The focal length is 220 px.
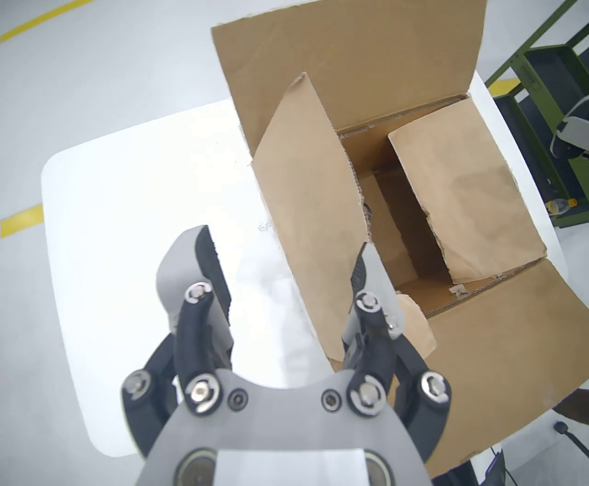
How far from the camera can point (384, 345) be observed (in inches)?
2.97

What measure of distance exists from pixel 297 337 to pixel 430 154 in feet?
1.128

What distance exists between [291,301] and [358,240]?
26.8 centimetres

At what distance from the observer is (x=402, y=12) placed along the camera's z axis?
0.188 m

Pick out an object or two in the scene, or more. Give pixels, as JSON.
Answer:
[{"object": "green rack", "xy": [543, 69]}]

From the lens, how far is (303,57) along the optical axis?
196 mm

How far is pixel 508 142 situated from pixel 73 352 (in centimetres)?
98.0

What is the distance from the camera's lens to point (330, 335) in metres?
0.208

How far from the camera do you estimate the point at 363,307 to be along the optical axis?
91 mm

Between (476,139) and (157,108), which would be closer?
(476,139)

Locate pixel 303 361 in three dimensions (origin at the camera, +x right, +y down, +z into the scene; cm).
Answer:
(2.8, 20.1, 37.7)

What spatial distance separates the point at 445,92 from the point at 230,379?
0.387 meters

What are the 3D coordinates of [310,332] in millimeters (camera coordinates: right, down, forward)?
(42, 154, 385)

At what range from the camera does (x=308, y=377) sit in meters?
0.374

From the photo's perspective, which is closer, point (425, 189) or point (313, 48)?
point (313, 48)

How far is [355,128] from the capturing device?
27.3 cm

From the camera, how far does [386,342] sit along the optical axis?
3.01 inches

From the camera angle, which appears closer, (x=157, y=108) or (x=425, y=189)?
(x=425, y=189)
